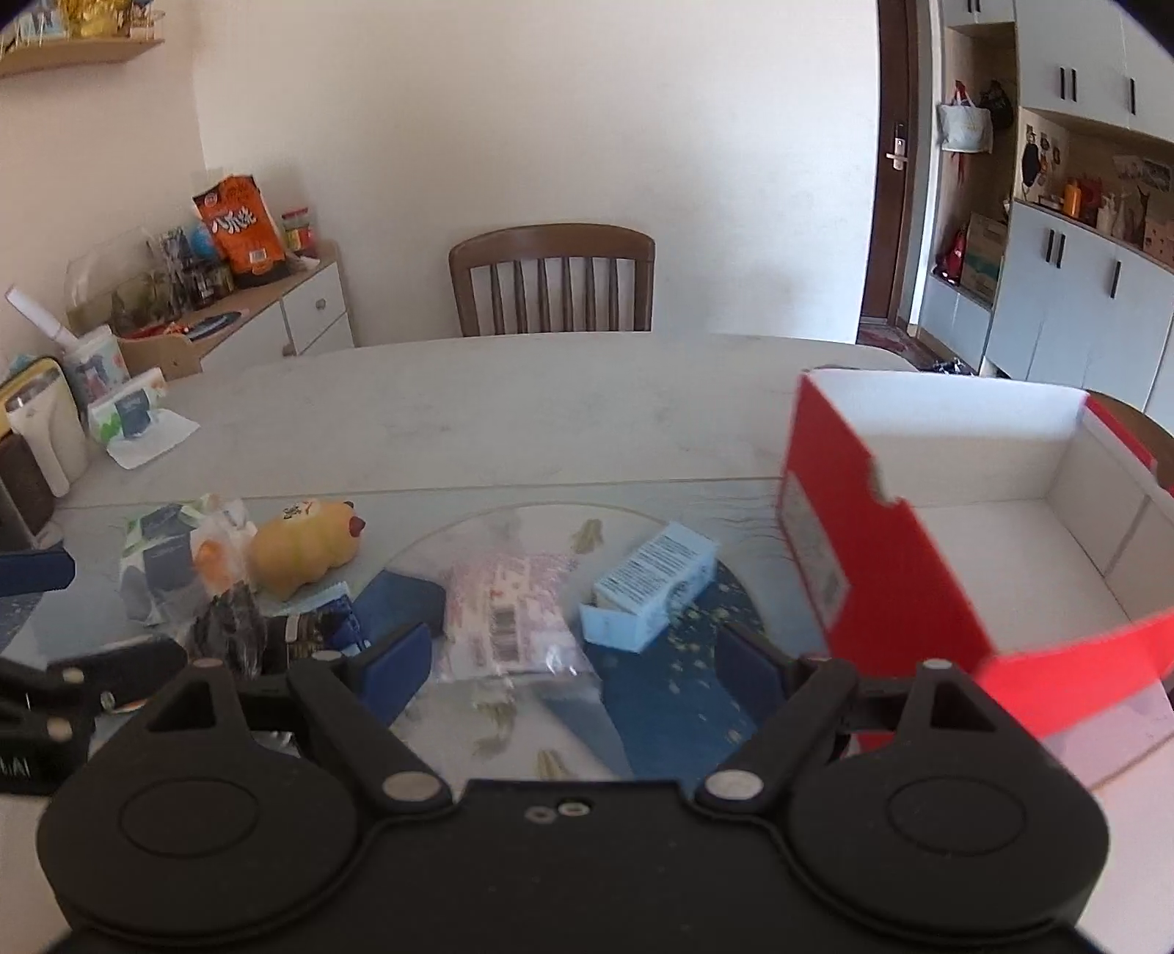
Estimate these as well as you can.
the box @ <666, 574> width estimate: 4.1 centimetres
length (the box @ <666, 574>): 8.6 centimetres
